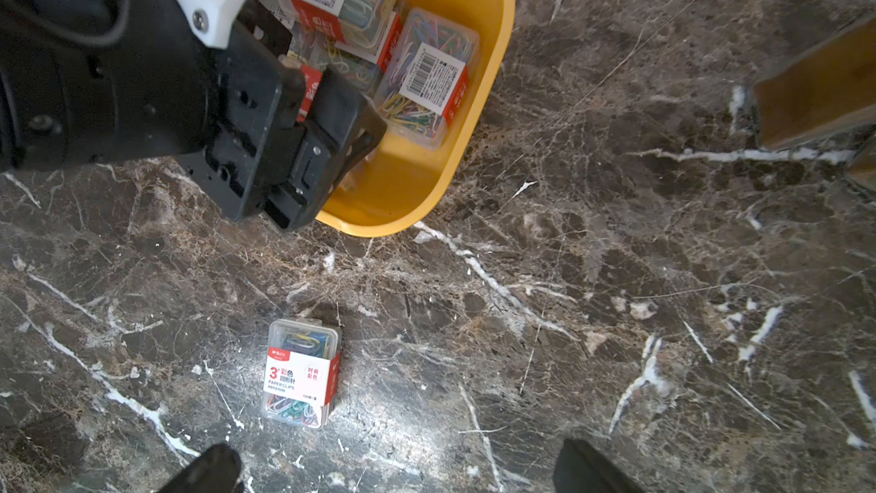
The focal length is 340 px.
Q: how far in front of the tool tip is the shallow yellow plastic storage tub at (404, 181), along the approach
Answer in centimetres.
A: The gripper's remaining advance to be level with the shallow yellow plastic storage tub at (404, 181) is 18.3 centimetres.
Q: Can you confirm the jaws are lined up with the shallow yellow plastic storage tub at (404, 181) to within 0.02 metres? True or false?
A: False.
